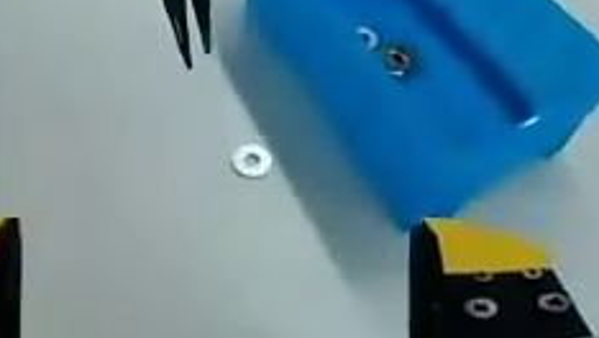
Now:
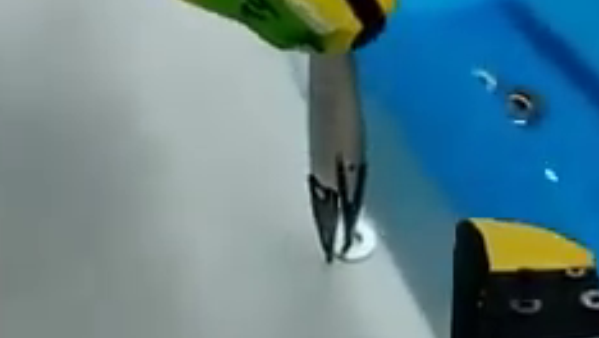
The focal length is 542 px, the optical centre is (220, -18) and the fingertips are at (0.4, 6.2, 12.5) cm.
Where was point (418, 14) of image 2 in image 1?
out of view
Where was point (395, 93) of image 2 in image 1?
[294, 46]
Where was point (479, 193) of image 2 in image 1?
[360, 131]
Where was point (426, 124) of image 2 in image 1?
[315, 69]
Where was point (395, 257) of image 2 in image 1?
[292, 183]
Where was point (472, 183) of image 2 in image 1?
[354, 122]
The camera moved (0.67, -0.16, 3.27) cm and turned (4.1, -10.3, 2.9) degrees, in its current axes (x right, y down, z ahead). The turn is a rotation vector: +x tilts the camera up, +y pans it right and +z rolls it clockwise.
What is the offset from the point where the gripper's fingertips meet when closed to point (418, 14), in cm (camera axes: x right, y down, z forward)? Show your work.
In image 1: out of view, so can't triangulate
Depth by eye ≈ 25.4 cm
Right of the camera ≈ 9.7 cm
Down from the camera ≈ 1.5 cm
From the fingertips = (right, down, depth) − fingertips = (9.7, 1.5, 25.4) − (0.4, 6.2, 12.5) = (9.3, -4.7, 12.9) cm
Would the fingertips close on that exact spot? no
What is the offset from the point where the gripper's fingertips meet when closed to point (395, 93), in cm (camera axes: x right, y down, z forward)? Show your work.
In image 1: (294, 46)
Lens distortion: too large to triangulate
Depth by eye ≈ 20.6 cm
Right of the camera ≈ 7.0 cm
Down from the camera ≈ 4.4 cm
From the fingertips = (right, down, depth) − fingertips = (7.0, 4.4, 20.6) − (0.4, 6.2, 12.5) = (6.6, -1.8, 8.1) cm
Would the fingertips close on that exact spot? no
